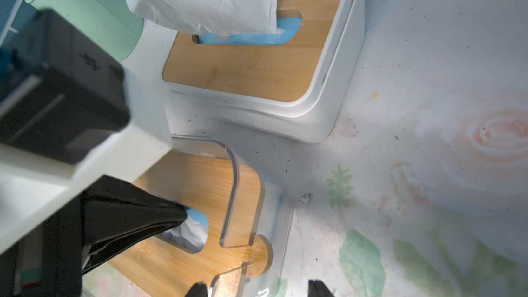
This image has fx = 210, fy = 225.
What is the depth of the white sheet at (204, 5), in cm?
16.2
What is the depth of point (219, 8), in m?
0.161
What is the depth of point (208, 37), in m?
0.213
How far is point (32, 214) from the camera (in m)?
0.075
